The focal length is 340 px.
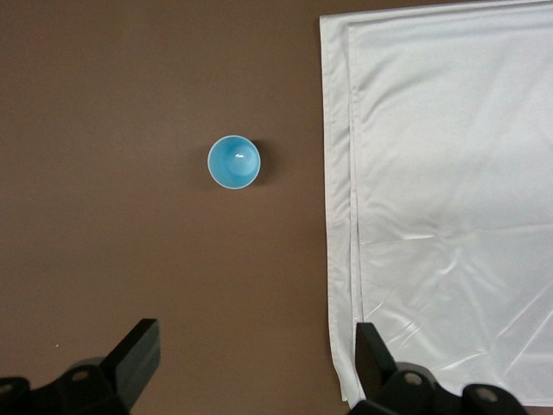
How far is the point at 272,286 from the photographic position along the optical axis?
23.62 inches

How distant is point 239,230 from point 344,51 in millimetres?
338

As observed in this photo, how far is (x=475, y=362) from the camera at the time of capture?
24.05 inches

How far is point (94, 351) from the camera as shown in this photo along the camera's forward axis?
635 mm

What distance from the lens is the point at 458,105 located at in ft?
1.752

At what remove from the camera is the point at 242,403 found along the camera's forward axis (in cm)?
64.4

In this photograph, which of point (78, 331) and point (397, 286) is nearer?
point (397, 286)

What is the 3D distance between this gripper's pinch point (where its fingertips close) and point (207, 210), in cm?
43.6

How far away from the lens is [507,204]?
1.835 feet

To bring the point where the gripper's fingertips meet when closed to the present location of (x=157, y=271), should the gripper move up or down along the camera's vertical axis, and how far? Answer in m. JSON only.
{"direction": "down", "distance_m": 0.047}

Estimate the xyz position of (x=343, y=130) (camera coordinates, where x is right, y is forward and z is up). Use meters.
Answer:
(0.105, 0.547, 0.133)

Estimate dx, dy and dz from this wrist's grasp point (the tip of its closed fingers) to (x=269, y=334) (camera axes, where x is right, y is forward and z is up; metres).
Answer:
(-0.008, 0.452, -0.164)

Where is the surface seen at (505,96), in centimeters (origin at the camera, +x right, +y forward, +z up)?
(36.2, 52.9, 18.3)

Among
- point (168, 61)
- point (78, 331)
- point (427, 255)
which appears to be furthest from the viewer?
point (78, 331)

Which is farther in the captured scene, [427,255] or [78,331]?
[78,331]

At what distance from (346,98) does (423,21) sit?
0.162 meters

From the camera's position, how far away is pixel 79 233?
0.595 meters

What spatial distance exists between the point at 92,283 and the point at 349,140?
524 millimetres

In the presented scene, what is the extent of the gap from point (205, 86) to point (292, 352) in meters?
0.493

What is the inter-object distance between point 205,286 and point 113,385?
50.5 centimetres

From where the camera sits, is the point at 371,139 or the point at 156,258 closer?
the point at 371,139

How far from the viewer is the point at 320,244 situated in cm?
58.3

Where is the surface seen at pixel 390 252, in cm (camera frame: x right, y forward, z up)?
(19.2, 58.0, -7.1)

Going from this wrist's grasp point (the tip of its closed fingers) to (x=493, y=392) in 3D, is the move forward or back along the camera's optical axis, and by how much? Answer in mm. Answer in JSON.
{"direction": "back", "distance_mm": 70}

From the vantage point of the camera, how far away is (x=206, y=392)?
643 mm

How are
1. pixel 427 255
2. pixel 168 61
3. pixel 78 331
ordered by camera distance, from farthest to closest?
pixel 78 331 > pixel 427 255 > pixel 168 61

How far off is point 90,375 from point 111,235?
0.545 m
